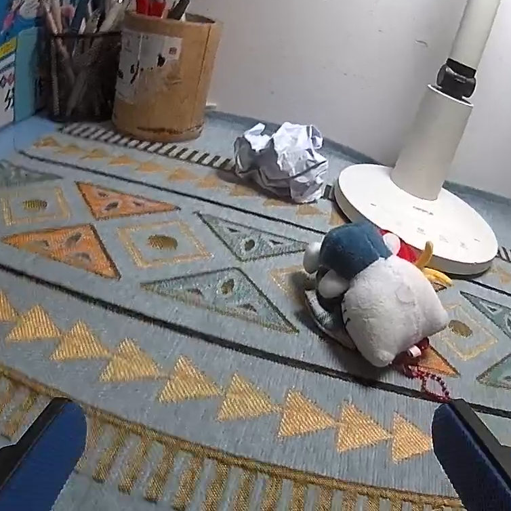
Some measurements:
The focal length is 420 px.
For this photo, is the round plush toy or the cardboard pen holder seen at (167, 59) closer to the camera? the round plush toy
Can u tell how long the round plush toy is approximately 7.5 centimetres
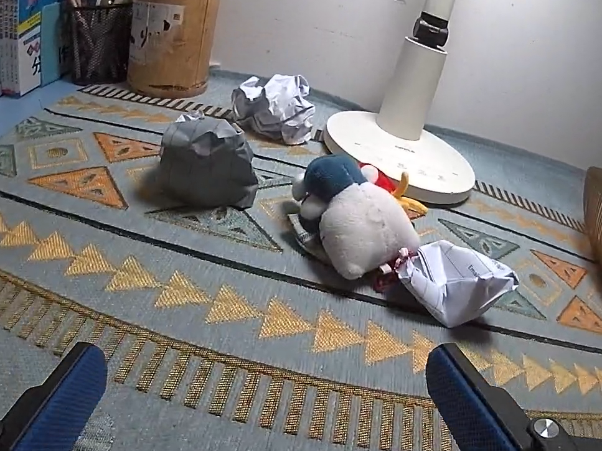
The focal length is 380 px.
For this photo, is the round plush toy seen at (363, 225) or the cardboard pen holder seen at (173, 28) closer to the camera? the round plush toy
